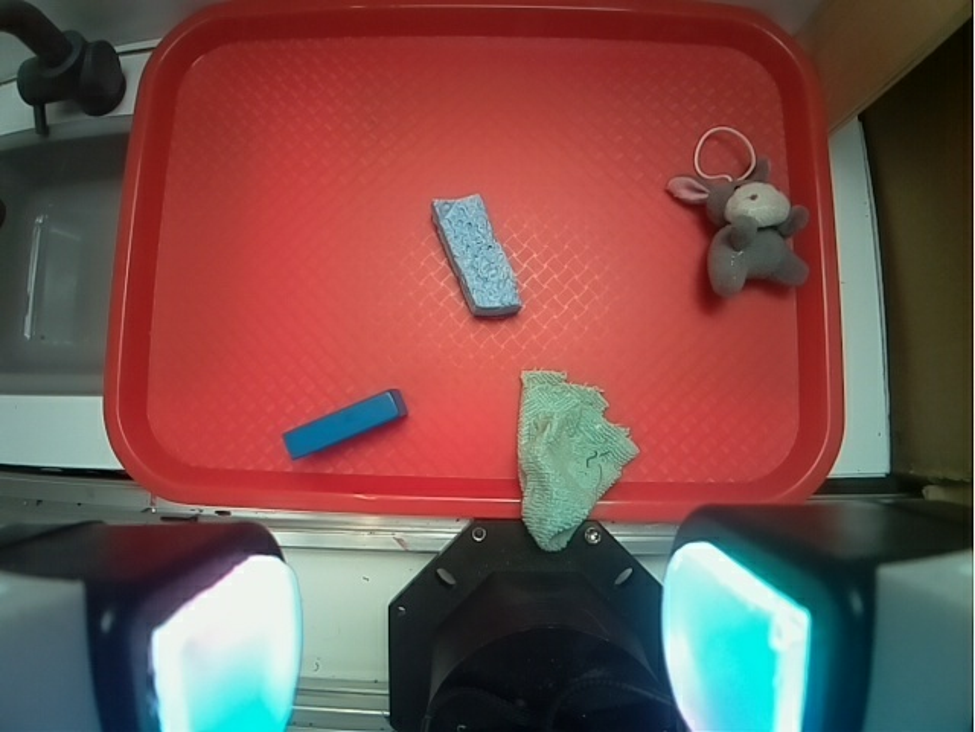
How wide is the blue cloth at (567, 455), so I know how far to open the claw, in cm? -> 6.4 cm.
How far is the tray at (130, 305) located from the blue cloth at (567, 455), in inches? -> 10.3 in.
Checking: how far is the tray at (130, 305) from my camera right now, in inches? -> 11.1 in.
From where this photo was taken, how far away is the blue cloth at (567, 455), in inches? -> 10.6 in.
